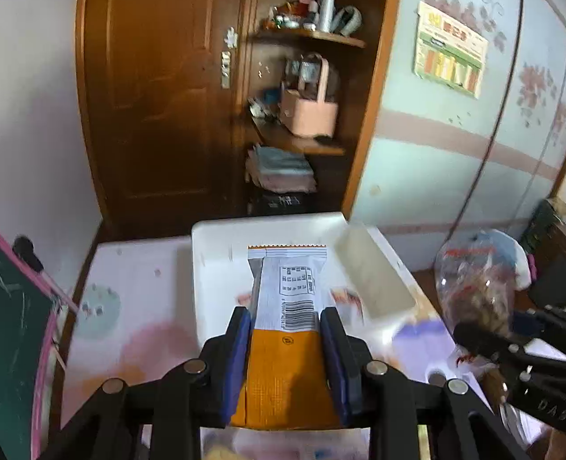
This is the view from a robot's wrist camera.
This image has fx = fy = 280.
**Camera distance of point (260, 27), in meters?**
1.086

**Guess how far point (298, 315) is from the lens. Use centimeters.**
11.2

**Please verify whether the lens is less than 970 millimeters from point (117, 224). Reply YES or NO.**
NO

